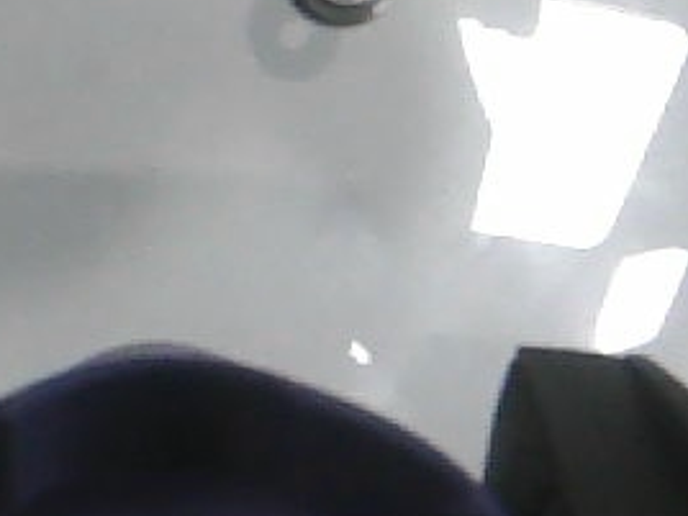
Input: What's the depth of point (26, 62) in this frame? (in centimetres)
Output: 13.7
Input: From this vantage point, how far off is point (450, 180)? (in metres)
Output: 0.153
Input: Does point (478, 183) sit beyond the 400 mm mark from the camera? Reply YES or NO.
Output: NO
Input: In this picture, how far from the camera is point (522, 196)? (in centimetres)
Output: 15.5
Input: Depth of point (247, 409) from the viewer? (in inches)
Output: 3.7
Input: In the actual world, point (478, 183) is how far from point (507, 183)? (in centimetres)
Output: 0.3
